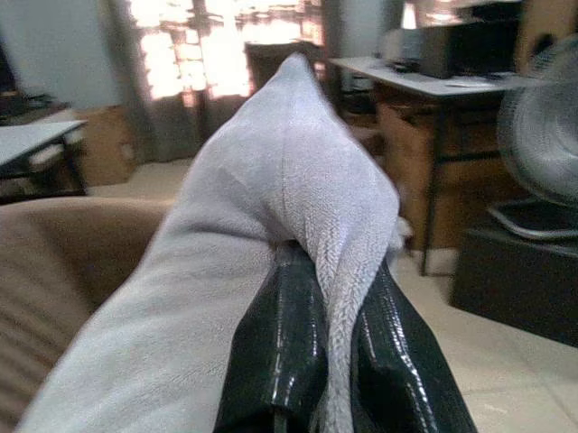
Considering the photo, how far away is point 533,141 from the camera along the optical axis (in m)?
0.938

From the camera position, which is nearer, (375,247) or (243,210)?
(375,247)

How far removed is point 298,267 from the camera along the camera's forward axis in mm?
69

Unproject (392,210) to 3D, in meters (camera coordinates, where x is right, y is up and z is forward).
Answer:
(0.025, 0.001, 0.090)

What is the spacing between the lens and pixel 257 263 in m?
0.105

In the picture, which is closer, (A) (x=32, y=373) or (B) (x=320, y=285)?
(B) (x=320, y=285)

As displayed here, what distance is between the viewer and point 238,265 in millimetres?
106

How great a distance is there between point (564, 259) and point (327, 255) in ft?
3.555

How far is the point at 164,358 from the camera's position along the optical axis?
94 millimetres

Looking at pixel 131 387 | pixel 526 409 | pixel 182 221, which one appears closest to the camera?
pixel 131 387

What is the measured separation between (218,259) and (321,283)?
0.158ft

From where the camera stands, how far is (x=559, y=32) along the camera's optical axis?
990 millimetres

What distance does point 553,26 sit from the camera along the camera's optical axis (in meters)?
1.011

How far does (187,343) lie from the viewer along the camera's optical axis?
0.095m

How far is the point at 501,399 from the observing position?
0.894 metres

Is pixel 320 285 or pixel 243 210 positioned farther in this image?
pixel 243 210

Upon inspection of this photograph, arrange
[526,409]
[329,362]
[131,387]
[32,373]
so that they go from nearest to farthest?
[329,362] < [131,387] < [32,373] < [526,409]

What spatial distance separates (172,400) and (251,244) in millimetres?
44

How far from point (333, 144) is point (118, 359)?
0.084m

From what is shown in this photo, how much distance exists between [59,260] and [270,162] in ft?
1.981

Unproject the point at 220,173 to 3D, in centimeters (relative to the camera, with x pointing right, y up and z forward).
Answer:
(-2.2, 1.4, 11.7)

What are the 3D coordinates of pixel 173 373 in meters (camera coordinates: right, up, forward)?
(-0.029, -0.039, 0.091)

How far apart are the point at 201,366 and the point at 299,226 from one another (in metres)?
0.043
